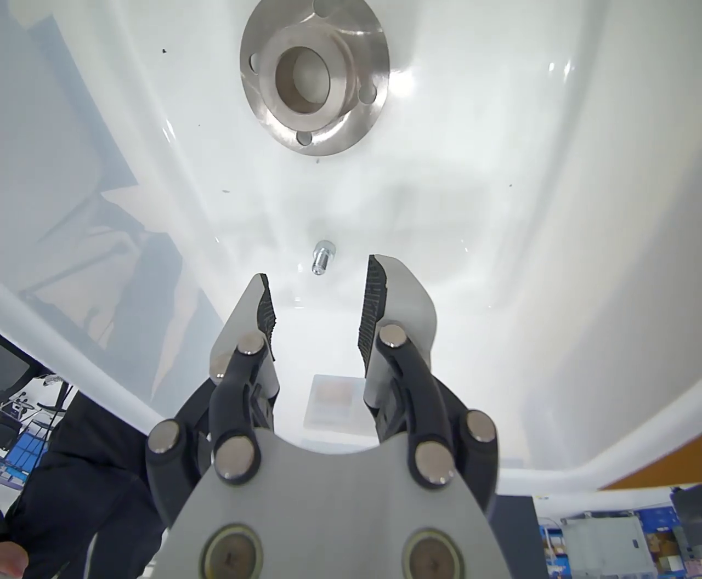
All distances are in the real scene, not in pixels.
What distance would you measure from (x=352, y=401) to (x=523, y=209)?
13.2 cm

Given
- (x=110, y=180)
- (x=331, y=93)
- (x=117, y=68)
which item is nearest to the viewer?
(x=331, y=93)

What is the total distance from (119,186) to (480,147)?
0.178 meters

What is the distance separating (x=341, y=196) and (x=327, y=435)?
12.1 centimetres

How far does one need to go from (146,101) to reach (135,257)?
0.075m

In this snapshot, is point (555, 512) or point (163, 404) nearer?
point (163, 404)

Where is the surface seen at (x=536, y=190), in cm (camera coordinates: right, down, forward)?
(9.4, -4.3, 11.6)

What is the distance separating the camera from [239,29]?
92 millimetres

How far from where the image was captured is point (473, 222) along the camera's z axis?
131mm

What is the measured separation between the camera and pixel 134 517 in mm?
539

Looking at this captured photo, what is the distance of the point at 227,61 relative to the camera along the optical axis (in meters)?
0.100

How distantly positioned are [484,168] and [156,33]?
0.146 metres

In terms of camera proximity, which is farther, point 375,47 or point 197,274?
point 197,274

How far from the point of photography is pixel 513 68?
3.45 inches

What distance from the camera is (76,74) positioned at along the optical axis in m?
0.109

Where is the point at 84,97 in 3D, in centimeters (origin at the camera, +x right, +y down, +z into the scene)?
(-11.9, -8.8, 11.6)

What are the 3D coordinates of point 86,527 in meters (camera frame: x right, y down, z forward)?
(-0.501, 0.498, 0.477)

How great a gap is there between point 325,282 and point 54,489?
2.512ft

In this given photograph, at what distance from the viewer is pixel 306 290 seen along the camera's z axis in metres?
0.184

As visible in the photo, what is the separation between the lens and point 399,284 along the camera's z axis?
101mm

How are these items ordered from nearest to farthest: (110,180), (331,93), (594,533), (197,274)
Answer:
(331,93) → (110,180) → (197,274) → (594,533)

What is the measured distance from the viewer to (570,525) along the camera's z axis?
3.550 metres

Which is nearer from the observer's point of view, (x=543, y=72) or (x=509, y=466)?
(x=543, y=72)
